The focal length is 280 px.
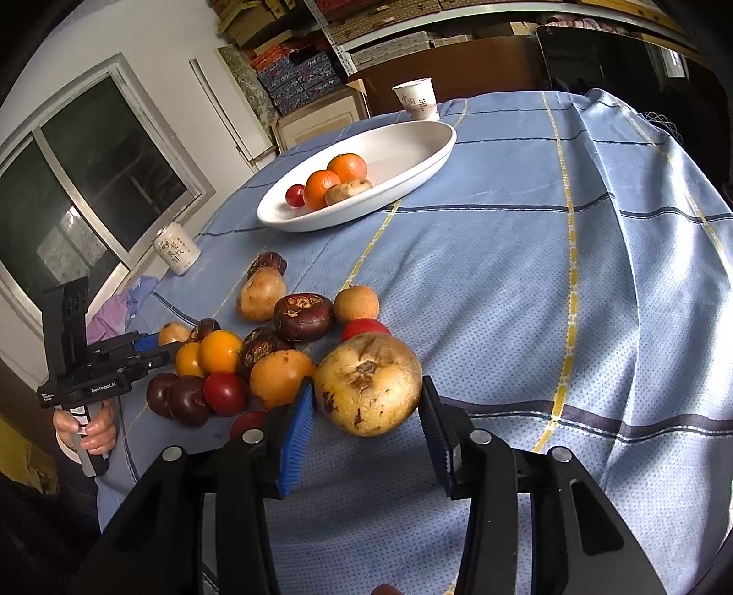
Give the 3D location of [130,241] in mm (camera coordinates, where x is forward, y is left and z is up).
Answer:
(1015, 1201, 358)

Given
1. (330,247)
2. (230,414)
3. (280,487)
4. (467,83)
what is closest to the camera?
(280,487)

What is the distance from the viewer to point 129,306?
72.2 cm

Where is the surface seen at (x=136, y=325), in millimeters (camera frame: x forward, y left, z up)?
(394, 431, -24)

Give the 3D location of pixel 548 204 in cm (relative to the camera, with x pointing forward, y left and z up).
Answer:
(17.9, -14.2, 8.5)

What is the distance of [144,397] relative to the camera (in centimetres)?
23.5

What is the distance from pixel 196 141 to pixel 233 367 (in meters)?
1.571

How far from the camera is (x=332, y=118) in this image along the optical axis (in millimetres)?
1208

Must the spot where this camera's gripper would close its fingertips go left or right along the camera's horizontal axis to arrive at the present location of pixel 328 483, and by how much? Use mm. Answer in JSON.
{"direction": "left", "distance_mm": 21}

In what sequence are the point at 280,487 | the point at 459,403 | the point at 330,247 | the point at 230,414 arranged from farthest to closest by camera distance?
1. the point at 330,247
2. the point at 230,414
3. the point at 459,403
4. the point at 280,487

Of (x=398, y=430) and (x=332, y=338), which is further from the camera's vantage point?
(x=332, y=338)

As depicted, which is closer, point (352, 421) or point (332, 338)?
point (352, 421)

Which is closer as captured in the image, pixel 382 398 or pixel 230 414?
pixel 382 398

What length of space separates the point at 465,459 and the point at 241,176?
1735 millimetres

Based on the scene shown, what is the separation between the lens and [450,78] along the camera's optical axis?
869 mm

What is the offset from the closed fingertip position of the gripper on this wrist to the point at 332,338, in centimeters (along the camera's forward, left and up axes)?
(5.0, 2.4, 2.0)

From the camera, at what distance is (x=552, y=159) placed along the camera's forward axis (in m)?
0.214

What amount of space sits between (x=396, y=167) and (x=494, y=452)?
0.324m

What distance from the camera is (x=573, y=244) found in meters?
0.147

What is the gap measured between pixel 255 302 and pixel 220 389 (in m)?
0.074

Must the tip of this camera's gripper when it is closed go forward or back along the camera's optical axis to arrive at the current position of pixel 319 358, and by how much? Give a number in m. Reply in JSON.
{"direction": "forward", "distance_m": 0.045}

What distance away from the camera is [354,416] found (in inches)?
4.02

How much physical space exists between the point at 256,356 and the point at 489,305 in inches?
5.79

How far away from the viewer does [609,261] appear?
0.395 ft

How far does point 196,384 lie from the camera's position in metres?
0.169

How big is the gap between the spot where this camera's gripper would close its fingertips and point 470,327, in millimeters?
63

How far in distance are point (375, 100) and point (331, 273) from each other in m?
1.330
